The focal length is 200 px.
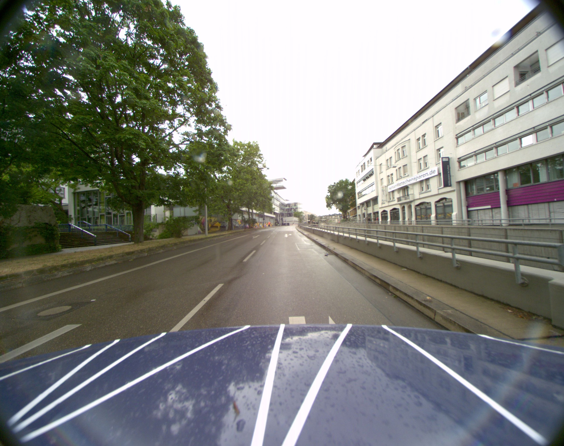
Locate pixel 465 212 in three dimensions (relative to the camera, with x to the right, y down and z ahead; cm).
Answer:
(2304, -166, 2508)

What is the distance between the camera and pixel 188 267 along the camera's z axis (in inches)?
314

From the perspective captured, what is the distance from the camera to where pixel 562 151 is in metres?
15.9

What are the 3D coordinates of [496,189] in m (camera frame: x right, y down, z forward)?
(27.17, -4.57, 25.28)

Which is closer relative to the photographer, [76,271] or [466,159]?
[76,271]

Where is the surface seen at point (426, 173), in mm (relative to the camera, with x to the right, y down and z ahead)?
(21968, -7873, 30328)

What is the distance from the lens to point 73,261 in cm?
845

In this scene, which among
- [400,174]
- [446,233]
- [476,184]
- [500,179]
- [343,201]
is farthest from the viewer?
[343,201]

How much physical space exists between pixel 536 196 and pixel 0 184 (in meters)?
34.7

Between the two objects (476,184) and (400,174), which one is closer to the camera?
(476,184)

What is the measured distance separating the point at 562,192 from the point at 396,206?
75.1ft

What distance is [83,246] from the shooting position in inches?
723

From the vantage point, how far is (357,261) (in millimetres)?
7127

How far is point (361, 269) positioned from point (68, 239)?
2600 centimetres

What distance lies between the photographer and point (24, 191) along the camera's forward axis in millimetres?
8043

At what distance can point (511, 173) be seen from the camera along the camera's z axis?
67.6ft

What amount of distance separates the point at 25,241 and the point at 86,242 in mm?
6375

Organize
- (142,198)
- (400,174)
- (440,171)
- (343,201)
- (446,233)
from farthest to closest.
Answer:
(343,201) > (400,174) > (440,171) > (446,233) > (142,198)

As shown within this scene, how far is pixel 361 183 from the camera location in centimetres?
5789

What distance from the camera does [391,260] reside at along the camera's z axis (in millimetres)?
5991

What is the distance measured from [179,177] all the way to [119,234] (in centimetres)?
1124

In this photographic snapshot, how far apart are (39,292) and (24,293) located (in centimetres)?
36

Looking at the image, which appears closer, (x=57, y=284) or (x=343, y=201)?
(x=57, y=284)
